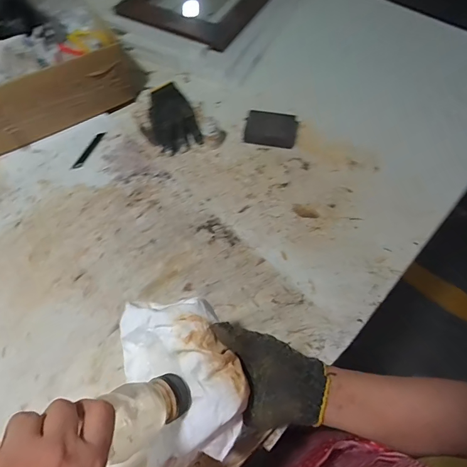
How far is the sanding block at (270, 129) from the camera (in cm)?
72.0
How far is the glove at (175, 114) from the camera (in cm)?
73.4
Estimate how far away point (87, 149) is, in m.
0.691
